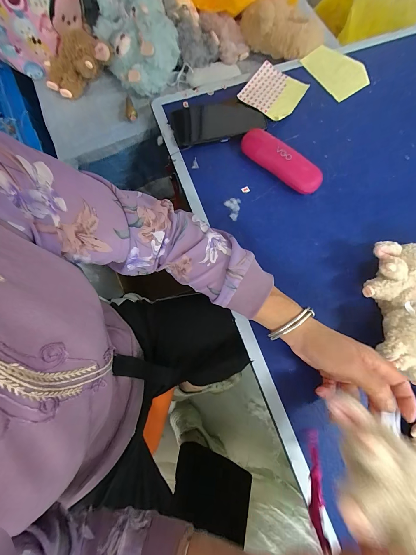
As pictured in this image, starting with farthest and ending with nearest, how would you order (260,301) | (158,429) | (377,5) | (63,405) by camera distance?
(377,5), (158,429), (260,301), (63,405)

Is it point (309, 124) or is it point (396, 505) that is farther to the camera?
point (309, 124)

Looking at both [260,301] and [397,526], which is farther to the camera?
[260,301]

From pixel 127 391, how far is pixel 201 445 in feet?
1.34

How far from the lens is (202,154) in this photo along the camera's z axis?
0.44m

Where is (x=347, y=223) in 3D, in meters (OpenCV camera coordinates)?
(0.233, -0.090, 0.412)

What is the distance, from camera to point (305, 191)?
41.5 centimetres

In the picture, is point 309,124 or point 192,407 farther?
point 192,407

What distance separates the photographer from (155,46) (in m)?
0.46

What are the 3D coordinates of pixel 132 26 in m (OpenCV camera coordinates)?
(-0.138, -0.460, 0.451)

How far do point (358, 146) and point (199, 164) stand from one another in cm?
30.4

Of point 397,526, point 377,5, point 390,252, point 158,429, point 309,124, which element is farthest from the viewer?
point 377,5

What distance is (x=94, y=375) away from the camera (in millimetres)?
290

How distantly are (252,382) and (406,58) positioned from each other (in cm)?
90.7

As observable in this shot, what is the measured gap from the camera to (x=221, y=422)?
835 mm

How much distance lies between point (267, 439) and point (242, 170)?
0.79 meters

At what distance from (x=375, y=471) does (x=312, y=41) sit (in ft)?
2.27

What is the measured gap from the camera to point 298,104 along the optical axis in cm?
46.1

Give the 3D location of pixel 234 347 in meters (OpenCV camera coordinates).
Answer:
(0.052, 0.140, 0.493)

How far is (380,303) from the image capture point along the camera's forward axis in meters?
0.36

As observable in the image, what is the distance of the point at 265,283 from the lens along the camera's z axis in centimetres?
32.6

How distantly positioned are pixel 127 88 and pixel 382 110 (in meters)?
0.50

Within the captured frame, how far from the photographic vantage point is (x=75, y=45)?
0.46 m
